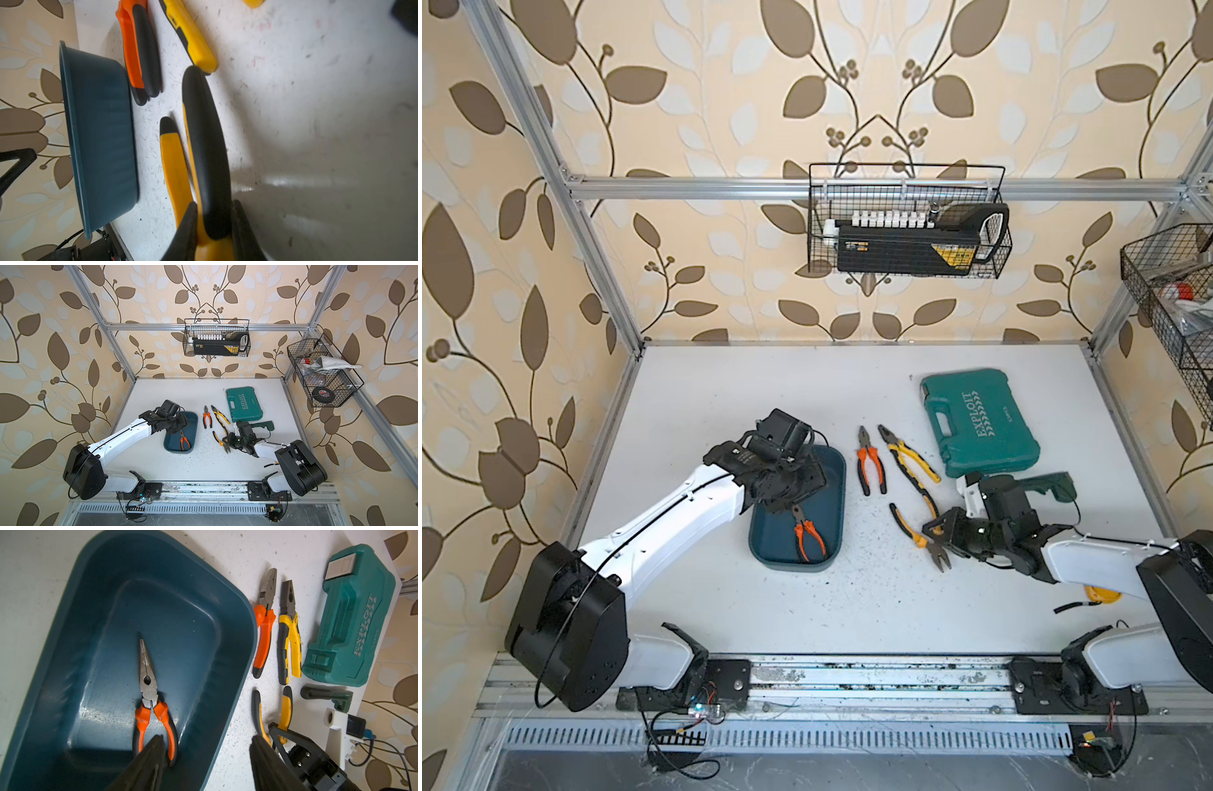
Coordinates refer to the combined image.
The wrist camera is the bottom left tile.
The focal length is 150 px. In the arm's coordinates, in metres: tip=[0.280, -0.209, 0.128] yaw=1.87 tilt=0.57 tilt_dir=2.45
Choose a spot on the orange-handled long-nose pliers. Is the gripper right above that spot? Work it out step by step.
Orange-handled long-nose pliers: at (148, 686)
Going straight down, the gripper lands at: (168, 687)
Error right in the picture ≈ -0.025 m
Error up in the picture ≈ 0.009 m
Picture right, in the arm's axes = (cos(yaw), sin(yaw)) = (cos(1.87), sin(1.87)) = (-0.295, 0.956)
Picture up, in the arm's axes = (-sin(yaw), cos(yaw)) = (-0.956, -0.295)
Move = error right × picture right + error up × picture up = -0.025 × (-0.295, 0.956) + 0.009 × (-0.956, -0.295) = (-0.001, -0.027) m
Goal = tip + move = (0.280, -0.209) + (-0.001, -0.027) = (0.279, -0.236) m
Distance to move = √((-0.001)² + (-0.027)²) = 0.027 m
Lined up (within 0.02 m)? 0.027 ≥ 0.02, so no
